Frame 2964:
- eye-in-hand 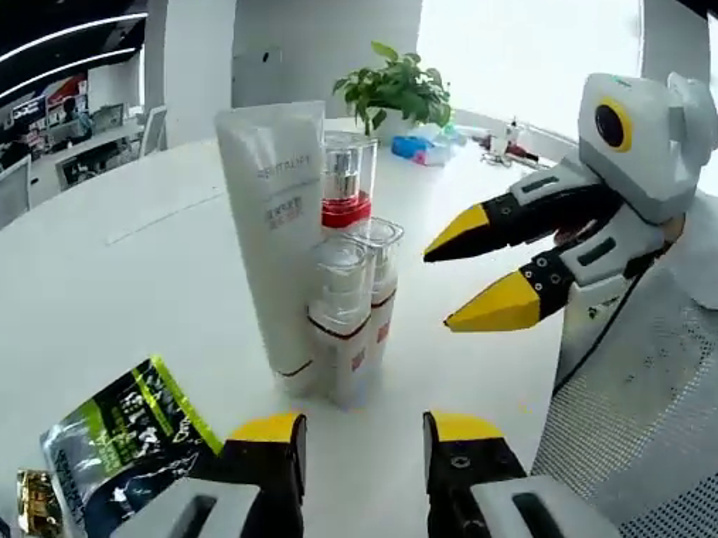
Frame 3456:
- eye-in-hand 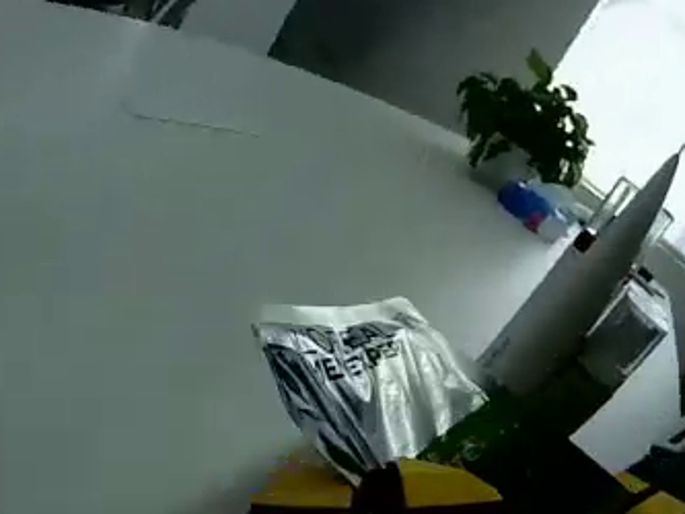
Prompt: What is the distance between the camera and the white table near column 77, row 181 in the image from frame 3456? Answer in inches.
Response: It's roughly 9.9 inches from the lens.

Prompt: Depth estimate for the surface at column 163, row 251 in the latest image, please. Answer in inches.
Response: Estimated at 9.6 inches.

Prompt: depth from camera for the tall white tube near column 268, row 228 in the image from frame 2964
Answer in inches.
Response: Its depth is about 4.9 inches.

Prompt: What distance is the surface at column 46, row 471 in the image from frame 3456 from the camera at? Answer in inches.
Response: Depth: 4.4 inches.

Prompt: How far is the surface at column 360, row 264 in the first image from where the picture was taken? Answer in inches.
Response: The surface at column 360, row 264 in the first image sits about 5.6 inches away.

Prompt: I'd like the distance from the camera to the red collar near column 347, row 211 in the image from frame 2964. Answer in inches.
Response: Depth: 6.5 inches.

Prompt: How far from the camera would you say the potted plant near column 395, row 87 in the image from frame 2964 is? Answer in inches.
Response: Depth: 31.6 inches.

